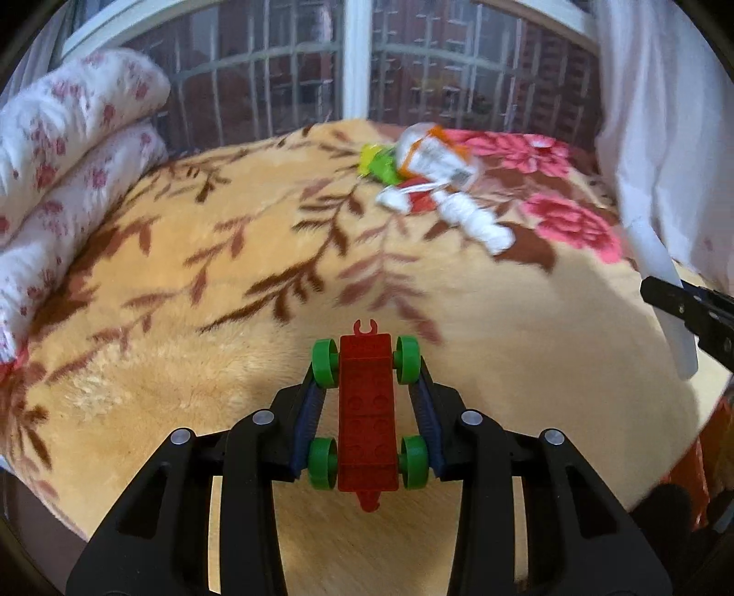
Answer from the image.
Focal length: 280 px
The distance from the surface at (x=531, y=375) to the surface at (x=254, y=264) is 0.23 m.
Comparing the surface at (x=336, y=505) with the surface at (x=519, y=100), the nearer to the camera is the surface at (x=336, y=505).
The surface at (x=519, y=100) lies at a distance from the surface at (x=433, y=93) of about 0.27 m.
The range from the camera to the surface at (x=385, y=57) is 0.51 m.
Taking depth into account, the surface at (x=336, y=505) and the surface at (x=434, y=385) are 0.07 m apart.
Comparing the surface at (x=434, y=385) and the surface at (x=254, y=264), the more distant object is the surface at (x=254, y=264).
